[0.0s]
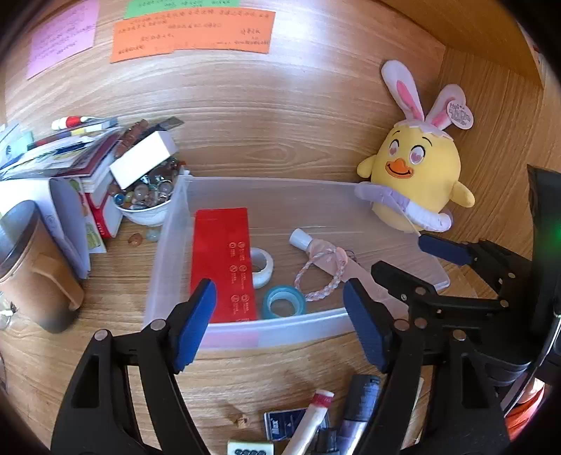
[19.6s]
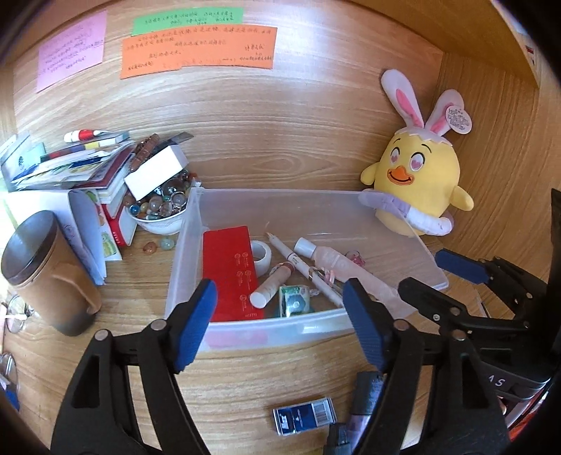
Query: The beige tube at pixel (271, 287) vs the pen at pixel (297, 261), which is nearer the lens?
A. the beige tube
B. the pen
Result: A
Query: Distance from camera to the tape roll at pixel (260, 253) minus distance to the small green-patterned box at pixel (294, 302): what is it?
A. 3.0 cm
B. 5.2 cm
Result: B
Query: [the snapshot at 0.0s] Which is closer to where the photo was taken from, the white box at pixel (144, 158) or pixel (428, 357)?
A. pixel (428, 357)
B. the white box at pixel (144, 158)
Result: A
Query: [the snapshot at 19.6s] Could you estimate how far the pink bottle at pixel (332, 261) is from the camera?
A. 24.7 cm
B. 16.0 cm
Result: A
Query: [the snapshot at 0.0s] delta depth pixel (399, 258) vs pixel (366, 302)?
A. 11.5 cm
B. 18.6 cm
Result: B
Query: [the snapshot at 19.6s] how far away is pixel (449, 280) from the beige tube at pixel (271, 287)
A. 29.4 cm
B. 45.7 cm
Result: A
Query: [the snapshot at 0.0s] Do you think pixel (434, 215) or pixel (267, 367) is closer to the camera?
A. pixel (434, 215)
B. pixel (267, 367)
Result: B
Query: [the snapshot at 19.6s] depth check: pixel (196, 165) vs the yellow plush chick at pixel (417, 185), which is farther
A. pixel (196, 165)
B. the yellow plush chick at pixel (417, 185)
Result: A
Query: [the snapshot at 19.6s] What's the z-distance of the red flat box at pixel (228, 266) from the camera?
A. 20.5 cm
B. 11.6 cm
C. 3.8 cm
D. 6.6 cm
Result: A
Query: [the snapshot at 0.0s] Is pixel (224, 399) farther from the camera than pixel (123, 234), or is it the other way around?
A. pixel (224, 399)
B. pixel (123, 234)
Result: B
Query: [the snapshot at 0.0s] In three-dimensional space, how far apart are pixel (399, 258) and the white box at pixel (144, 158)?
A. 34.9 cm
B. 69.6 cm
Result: A
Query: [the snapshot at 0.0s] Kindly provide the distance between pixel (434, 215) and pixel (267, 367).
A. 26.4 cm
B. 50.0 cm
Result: A
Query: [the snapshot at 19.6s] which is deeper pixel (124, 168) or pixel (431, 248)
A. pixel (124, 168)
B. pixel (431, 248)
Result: B
